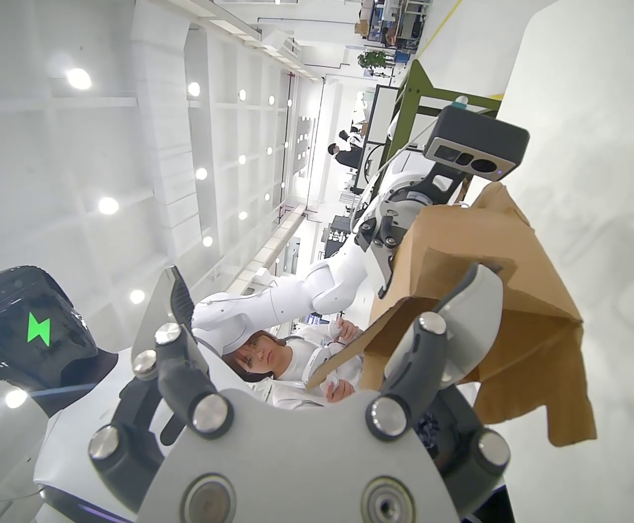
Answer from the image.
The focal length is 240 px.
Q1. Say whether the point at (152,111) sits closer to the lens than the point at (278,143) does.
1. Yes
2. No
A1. 1

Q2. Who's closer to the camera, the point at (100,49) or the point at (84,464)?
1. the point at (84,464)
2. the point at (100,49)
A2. 1

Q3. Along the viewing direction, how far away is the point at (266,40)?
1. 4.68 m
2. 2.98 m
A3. 1

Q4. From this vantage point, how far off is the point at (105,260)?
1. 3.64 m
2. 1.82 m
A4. 1

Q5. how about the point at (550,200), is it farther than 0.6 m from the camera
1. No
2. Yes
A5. 1

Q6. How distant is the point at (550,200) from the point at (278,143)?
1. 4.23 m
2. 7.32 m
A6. 2

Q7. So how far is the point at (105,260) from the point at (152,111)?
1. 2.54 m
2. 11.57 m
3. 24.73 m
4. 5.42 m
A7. 1

